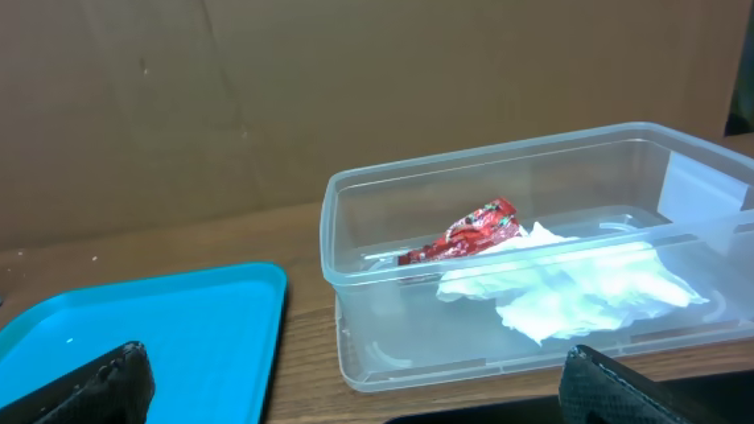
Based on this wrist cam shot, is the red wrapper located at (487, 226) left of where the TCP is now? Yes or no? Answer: No.
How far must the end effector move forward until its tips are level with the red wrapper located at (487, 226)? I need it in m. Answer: About 0.297 m.
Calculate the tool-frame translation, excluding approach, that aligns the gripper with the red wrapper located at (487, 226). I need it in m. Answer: Right: 0.126 m and down: 0.115 m.
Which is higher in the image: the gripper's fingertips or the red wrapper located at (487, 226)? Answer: The red wrapper located at (487, 226).
